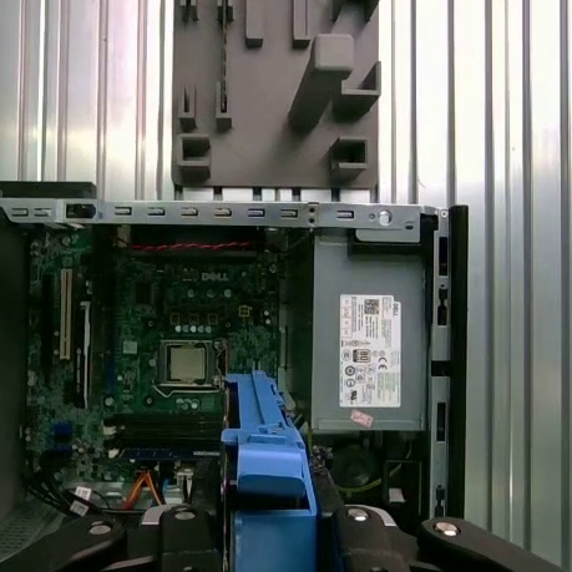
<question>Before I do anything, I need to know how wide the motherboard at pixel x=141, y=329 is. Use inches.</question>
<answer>9.6</answer>
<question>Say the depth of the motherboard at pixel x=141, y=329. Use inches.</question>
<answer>18.9</answer>
